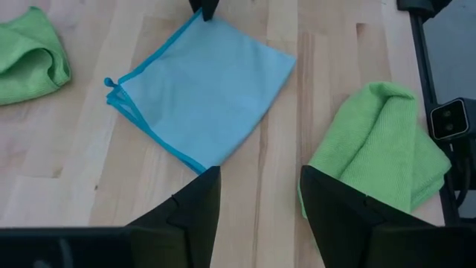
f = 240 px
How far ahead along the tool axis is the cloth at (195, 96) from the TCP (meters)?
0.226 m or so.
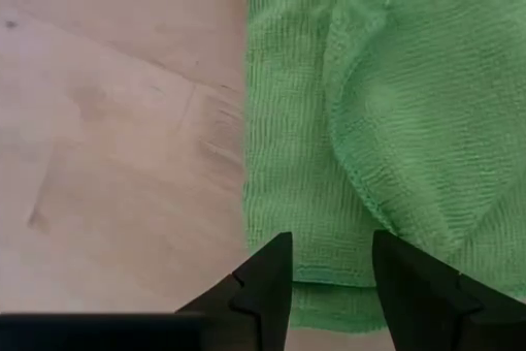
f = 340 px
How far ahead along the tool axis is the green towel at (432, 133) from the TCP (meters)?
0.021 m or so.
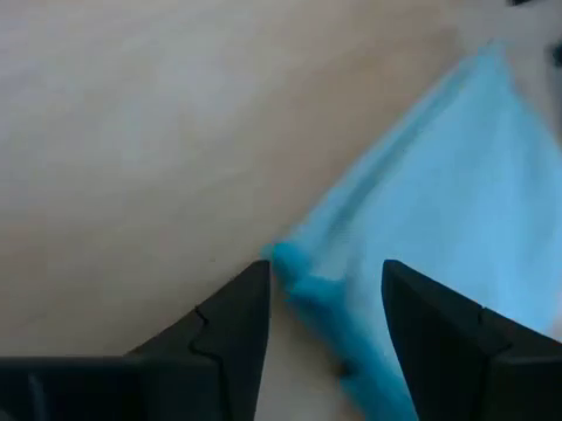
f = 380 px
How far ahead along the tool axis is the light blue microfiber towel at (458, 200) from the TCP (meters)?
0.069 m or so.
